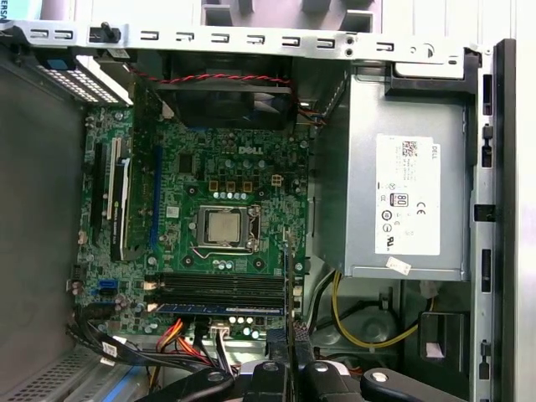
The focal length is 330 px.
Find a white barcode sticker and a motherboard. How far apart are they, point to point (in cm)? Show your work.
White barcode sticker: pixel (395, 264), depth ~ 21.4 cm
Motherboard: pixel (194, 217), depth ~ 35.4 cm
Gap in the image plane ~ 16.2 cm
Depth gap = 35.4 - 21.4 = 14.0 cm
Straight-line distance = sqrt(gap in the image plane**2 + depth gap**2) = sqrt(16.2**2 + 14.0**2) = 21.4 cm
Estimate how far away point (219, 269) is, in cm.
35.2
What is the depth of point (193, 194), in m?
0.356
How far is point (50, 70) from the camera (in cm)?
27.5
